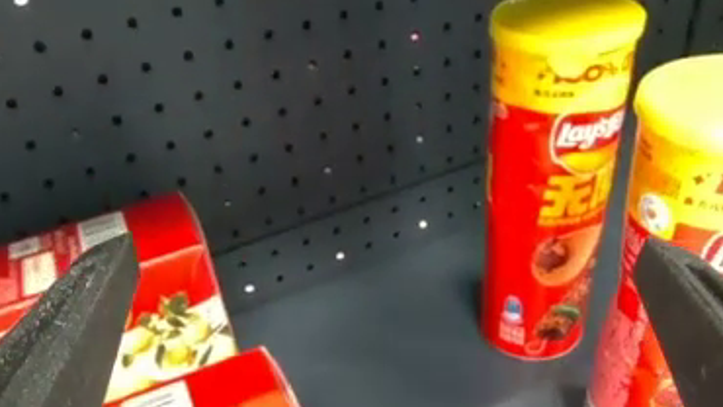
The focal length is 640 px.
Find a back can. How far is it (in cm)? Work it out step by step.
Pixel: (552, 167)
Edges: (487, 172), (612, 175)
Size in the image = √((612 - 487)² + (175 - 172)²) = 125 px
True size ≈ 6.4 cm
Depth = focal length · true size / size in the image = 640 · 6.4 / 125 = 32.8 cm
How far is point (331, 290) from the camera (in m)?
0.48
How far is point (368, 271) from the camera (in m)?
0.49
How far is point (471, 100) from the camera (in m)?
0.47
